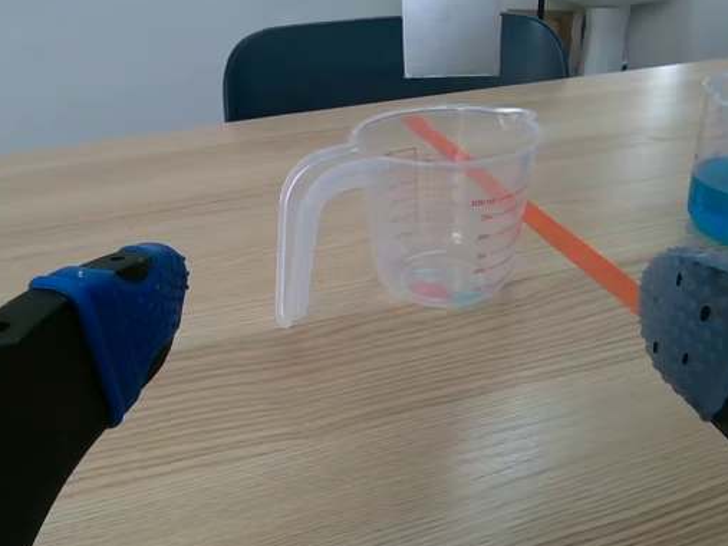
How far is the dark blue chair located at (x=325, y=61) from point (x=424, y=124)? Answer in centimeters. Answer in a sentence.
=> The direct distance between the dark blue chair located at (x=325, y=61) and point (x=424, y=124) works out to 42.7 centimeters.
Compare the depth of the dark blue chair located at (x=325, y=61) and point (x=567, y=486); which is closer to the camera? Answer in a sentence.
=> Comparing the dark blue chair located at (x=325, y=61) and point (x=567, y=486), the smaller distance from the camera belongs to point (x=567, y=486).
What's nearer the camera in this picture, point (x=318, y=32) or point (x=552, y=122)? Answer in a sentence.
=> Between point (x=552, y=122) and point (x=318, y=32), the nearer to the camera turns out to be point (x=552, y=122).
What's the range from the camera to point (x=552, y=35)? Answer in centimeters. Answer in a sentence.
=> The distance between the lens and point (x=552, y=35) is 73.1 centimeters.
